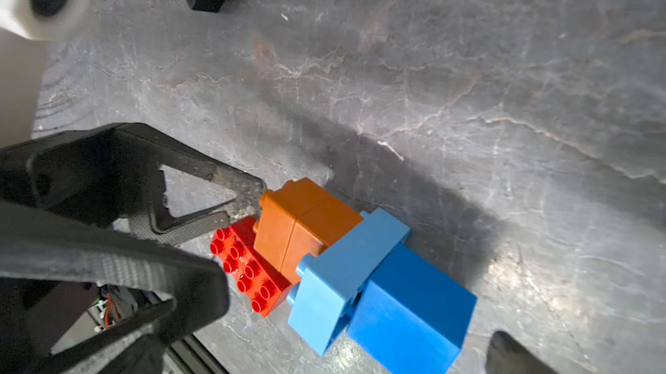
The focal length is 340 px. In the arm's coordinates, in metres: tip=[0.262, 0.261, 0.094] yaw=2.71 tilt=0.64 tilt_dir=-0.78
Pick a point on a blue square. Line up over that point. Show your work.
Blue square: at (413, 313)
Spot straight below the gripper: (410, 252)
Error right in the image ≈ 0.010 m
Error up in the image ≈ -0.011 m
Image right, in the arm's axes = (cos(yaw), sin(yaw)) = (cos(2.71), sin(2.71)) = (-0.908, 0.418)
Image up, in the arm's axes = (-sin(yaw), cos(yaw)) = (-0.418, -0.908)
Move = error right × image right + error up × image up = 0.010 × (-0.908, 0.418) + (-0.011) × (-0.418, -0.908) = (-0.004, 0.014) m
Goal = tip + move = (0.262, 0.261) + (-0.004, 0.014) = (0.258, 0.275) m
Length of the move = √((-0.004)² + 0.014²) = 0.015 m
Already lined up (within 0.02 m)? 0.015 < 0.02, so yes
